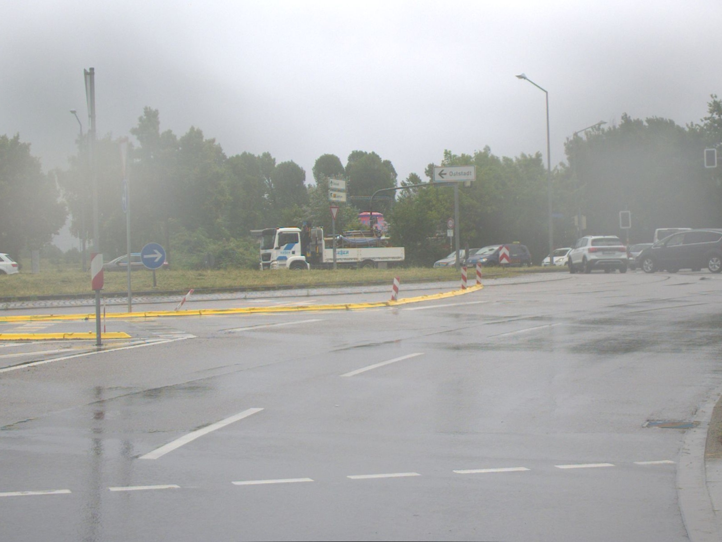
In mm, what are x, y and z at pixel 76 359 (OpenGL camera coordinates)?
(-3435, -1063, -18646)

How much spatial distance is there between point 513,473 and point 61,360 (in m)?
9.25

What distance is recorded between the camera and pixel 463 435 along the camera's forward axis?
45.7m

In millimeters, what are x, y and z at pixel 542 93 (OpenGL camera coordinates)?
(5298, 5142, -45212)

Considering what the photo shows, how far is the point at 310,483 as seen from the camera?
9476 mm

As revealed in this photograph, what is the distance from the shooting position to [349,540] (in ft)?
25.5

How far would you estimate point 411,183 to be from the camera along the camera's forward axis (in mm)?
45686

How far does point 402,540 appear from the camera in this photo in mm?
7924

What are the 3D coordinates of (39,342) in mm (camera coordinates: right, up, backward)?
(-4444, -984, -21381)

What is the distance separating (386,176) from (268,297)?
528 inches

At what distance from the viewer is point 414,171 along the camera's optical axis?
151ft

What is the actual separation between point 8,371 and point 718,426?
319 inches

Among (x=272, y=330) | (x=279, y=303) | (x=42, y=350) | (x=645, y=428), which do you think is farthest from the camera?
(x=279, y=303)

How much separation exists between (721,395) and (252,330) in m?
10.3

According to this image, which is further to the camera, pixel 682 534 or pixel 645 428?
pixel 645 428

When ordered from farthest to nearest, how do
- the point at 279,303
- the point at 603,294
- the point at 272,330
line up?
1. the point at 603,294
2. the point at 279,303
3. the point at 272,330

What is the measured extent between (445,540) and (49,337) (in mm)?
14912

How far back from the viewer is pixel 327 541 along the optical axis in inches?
307

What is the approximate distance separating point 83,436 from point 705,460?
11.7 metres

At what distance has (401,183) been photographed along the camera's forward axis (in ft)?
150

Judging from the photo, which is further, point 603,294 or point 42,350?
point 603,294

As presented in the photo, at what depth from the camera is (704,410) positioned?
13485mm

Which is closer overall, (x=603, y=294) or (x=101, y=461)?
(x=101, y=461)
